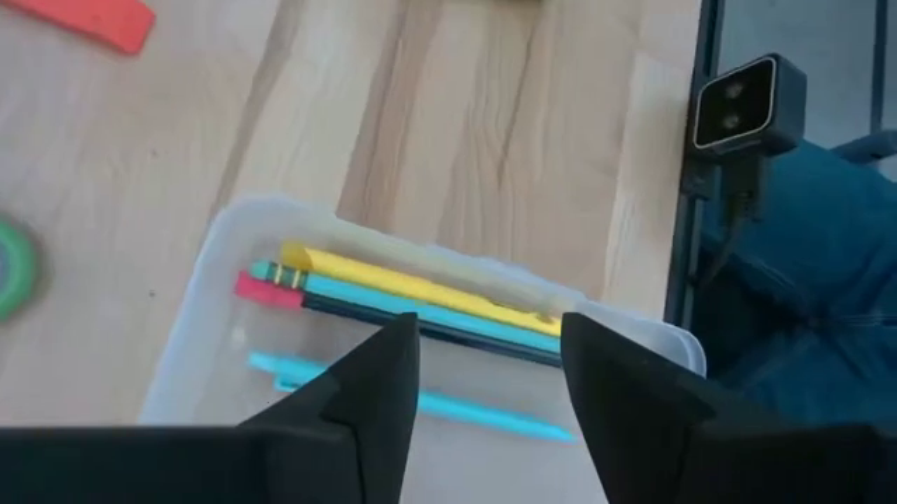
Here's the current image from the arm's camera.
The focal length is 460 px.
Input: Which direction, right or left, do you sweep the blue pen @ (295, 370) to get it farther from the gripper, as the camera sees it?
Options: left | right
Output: left
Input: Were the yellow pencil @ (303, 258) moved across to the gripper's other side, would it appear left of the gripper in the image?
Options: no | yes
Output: no
